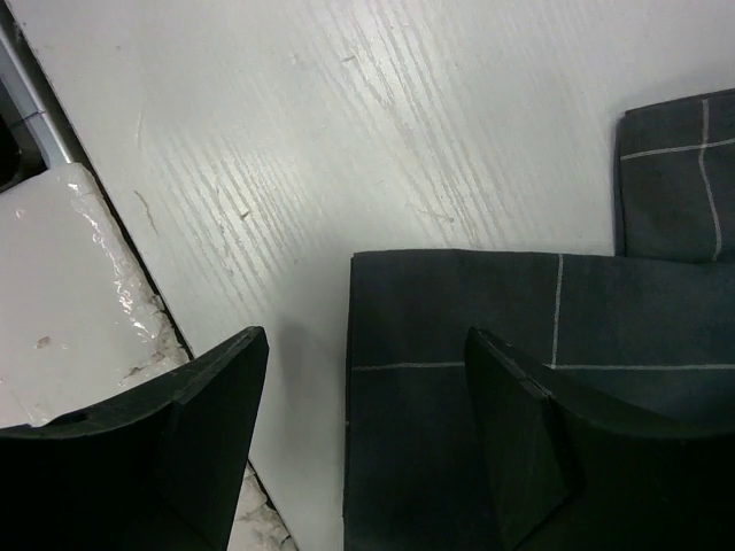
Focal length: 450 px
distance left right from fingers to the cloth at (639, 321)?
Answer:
9.8 cm right
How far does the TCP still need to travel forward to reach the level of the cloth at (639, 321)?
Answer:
1.0 cm
